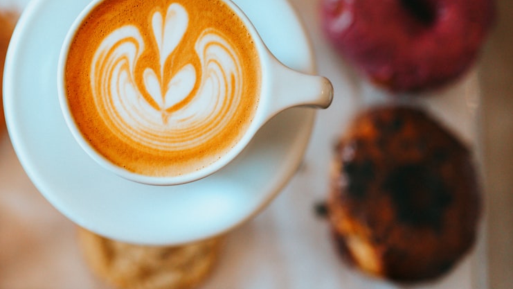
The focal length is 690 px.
The cappuccino cup located at (171, 80) sits 286 millimetres from the camera.
Straight-line distance, the pink frosted donut located at (409, 9) to the white saucer located at (92, 179): 229 millimetres.
Between the glazed pastry located at (402, 196) and the white saucer, the object deeper in the scene is the glazed pastry.
The estimated depth of the pink frosted donut located at (409, 9) from the camera is 417 millimetres.
Of the point at (363, 93) and the white ceramic cup located at (268, 102), the more distant from the viewpoint is the point at (363, 93).
From where the picture was taken, the point at (473, 127) is about 453 millimetres away.
The distance from the camera to the point at (12, 98) is 303 millimetres.
